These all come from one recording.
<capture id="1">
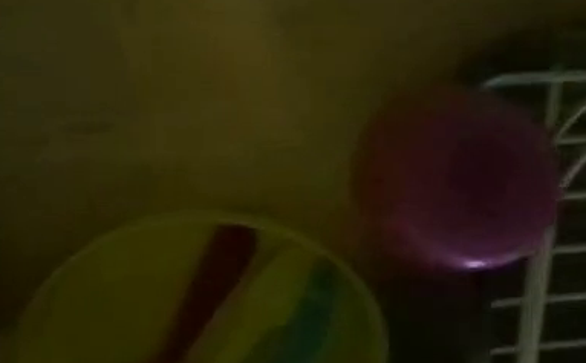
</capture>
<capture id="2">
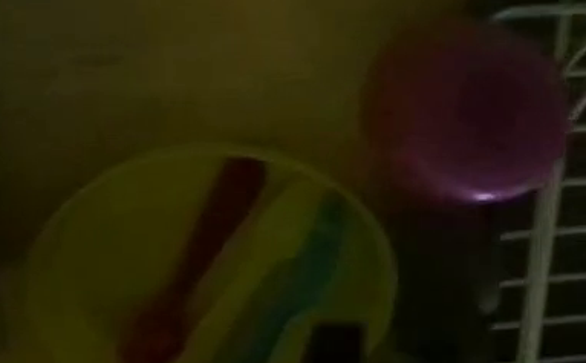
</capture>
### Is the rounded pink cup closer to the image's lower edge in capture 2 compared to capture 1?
no

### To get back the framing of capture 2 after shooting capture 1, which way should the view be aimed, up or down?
down

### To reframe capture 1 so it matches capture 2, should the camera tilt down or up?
down

